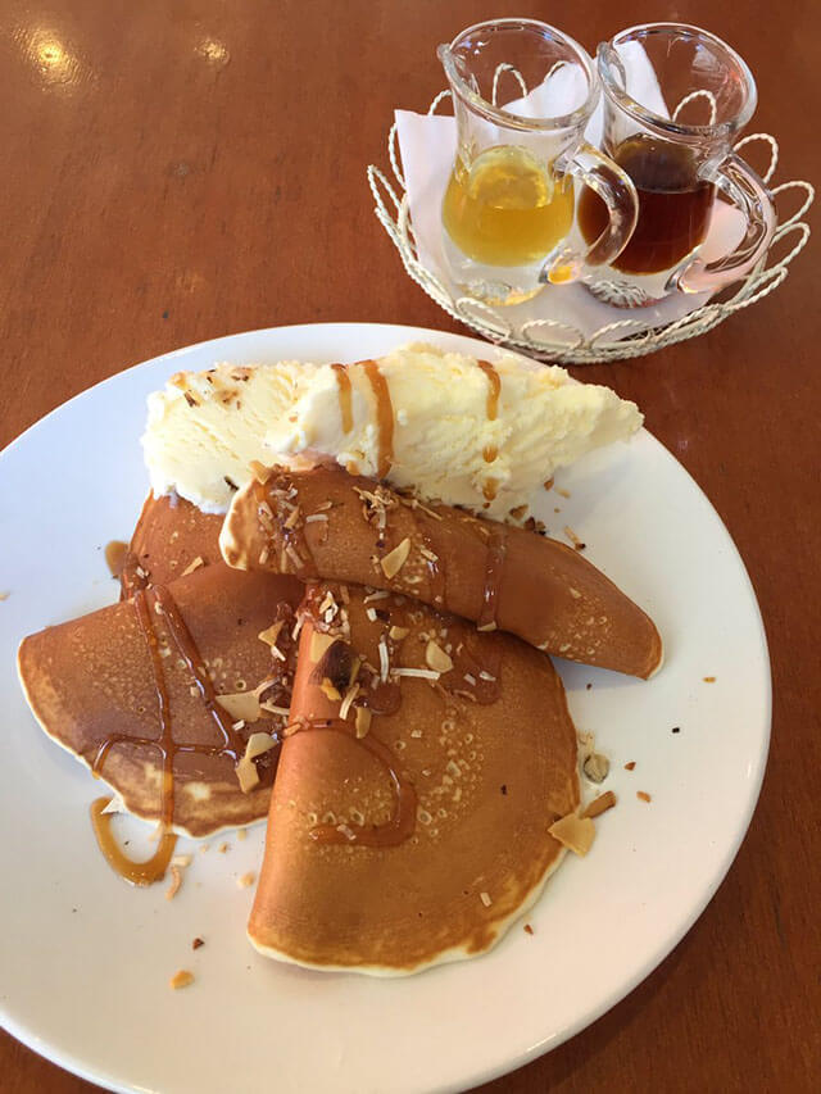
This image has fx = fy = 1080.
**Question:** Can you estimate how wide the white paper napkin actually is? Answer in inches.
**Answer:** 5.0 inches.

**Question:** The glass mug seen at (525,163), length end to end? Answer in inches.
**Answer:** 3.7 inches.

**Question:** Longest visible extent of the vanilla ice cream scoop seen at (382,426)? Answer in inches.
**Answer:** 6.0 inches.

